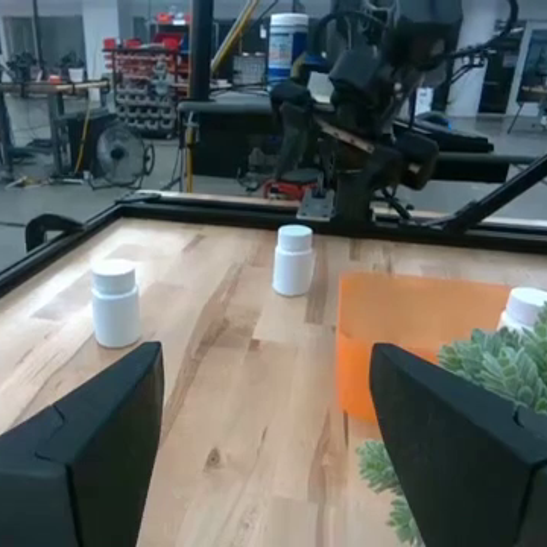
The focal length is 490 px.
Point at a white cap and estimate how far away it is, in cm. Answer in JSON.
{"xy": [114, 272], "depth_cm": 41.7}
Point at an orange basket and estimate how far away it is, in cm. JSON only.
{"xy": [411, 312], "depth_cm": 41.8}
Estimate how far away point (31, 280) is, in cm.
53.5
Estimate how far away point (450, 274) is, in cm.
58.4
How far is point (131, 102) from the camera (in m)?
3.56
